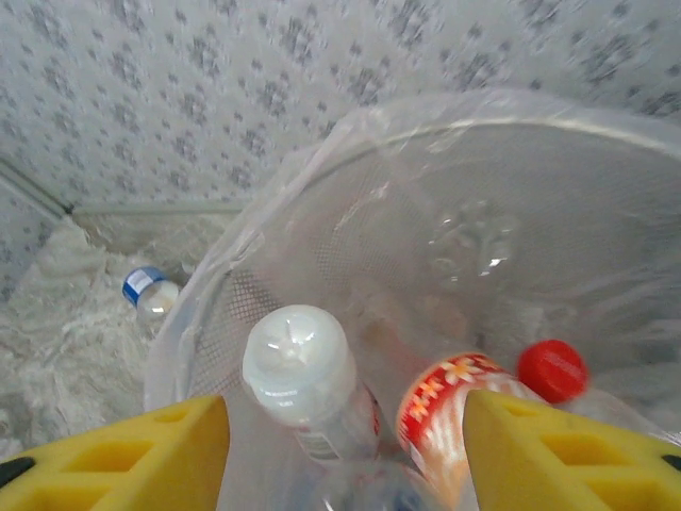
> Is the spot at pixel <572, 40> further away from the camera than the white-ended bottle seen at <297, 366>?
Yes.
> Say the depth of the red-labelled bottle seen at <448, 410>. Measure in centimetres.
Looks like 17.1cm.
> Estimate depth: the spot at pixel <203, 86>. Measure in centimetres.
50.1cm from the camera.
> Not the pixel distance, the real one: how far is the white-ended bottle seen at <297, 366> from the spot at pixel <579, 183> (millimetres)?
The distance is about 176mm.
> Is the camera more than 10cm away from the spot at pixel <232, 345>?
Yes.
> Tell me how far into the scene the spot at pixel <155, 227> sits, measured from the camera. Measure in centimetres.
Its depth is about 68.5cm.
